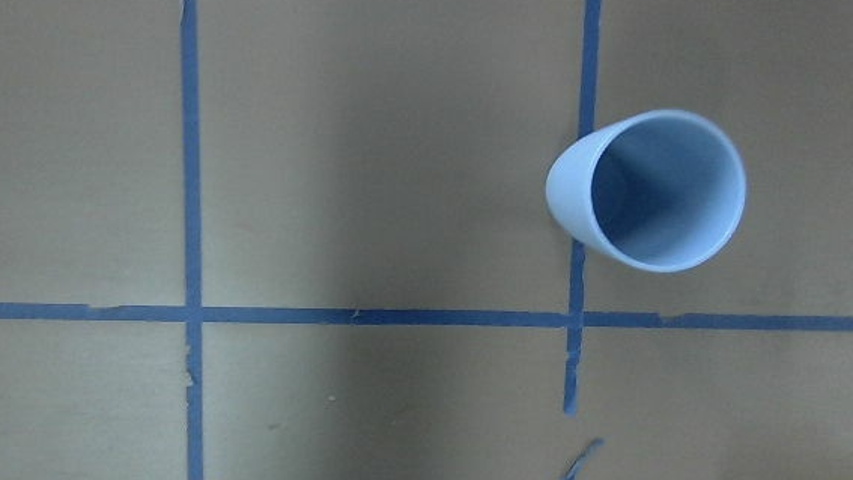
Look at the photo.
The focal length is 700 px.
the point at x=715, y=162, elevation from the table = 74 mm
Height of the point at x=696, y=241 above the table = 71 mm
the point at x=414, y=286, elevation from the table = 0 mm
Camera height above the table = 455 mm
